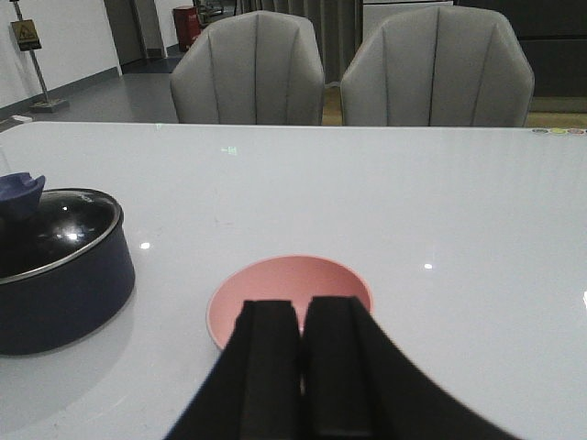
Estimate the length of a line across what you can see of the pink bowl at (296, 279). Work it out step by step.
Actual size: about 13.6 cm
Opposite edges: (207, 311), (360, 278)
Size in pixels = sqrt((360 - 207)^2 + (311 - 278)^2) = 157 px
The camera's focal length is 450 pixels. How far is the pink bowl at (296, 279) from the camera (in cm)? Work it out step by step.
Distance = focal length * actual size / size in pixels = 450 * 13.6 / 157 = 39.0 cm
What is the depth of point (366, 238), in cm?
55.2
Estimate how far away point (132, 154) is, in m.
0.865
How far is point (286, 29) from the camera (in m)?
1.318
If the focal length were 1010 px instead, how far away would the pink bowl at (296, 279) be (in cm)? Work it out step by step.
Distance = focal length * actual size / size in pixels = 1010 * 13.6 / 157 = 87.5 cm
